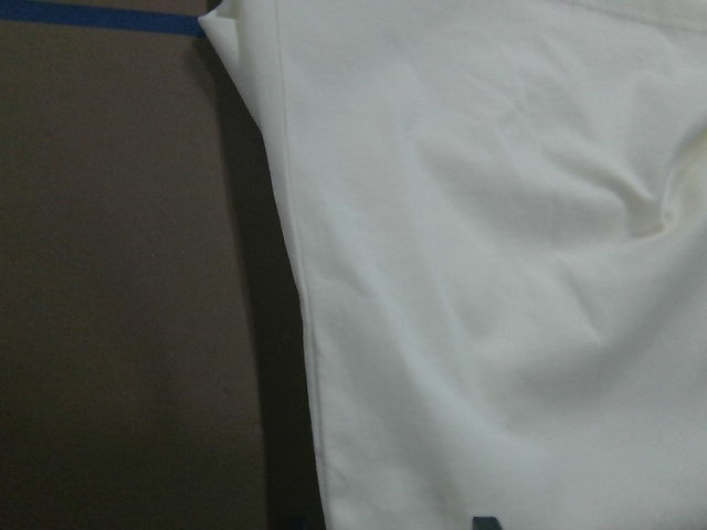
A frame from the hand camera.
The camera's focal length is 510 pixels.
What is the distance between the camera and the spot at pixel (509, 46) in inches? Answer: 10.2 inches
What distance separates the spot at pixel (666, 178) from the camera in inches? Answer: 10.4 inches
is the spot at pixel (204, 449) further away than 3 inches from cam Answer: yes
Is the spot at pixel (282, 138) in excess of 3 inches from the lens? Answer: yes
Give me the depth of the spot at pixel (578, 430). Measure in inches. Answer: 8.2 inches
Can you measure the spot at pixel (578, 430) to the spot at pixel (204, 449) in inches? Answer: 5.8 inches
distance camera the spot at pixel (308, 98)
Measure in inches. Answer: 8.4 inches
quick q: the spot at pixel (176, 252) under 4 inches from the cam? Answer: no
